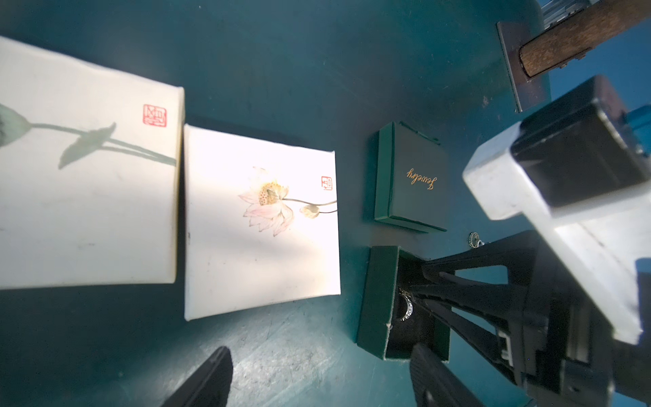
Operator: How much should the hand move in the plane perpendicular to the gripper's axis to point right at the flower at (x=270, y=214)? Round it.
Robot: Lining up the fingers on the flower at (x=270, y=214) means moving them 0.03 m to the left and 0.03 m up.
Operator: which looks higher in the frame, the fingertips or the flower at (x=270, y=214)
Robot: In the frame, the flower at (x=270, y=214) appears higher than the fingertips.
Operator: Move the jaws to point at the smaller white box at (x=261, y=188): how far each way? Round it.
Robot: The alignment correction needed for the smaller white box at (x=261, y=188) in the tool frame is 0.03 m to the left and 0.04 m up.
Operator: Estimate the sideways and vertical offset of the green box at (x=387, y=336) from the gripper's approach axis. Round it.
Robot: Aligning the claw with the green box at (x=387, y=336) in the gripper's frame takes 0.05 m to the right and 0.06 m down.
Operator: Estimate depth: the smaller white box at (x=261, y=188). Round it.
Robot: The picture puts the smaller white box at (x=261, y=188) at a depth of 0.13 m.
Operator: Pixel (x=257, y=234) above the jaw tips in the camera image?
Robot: Yes.
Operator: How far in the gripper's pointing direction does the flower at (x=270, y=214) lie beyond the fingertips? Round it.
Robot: The along-axis distance from the fingertips to the flower at (x=270, y=214) works out to 0.05 m.
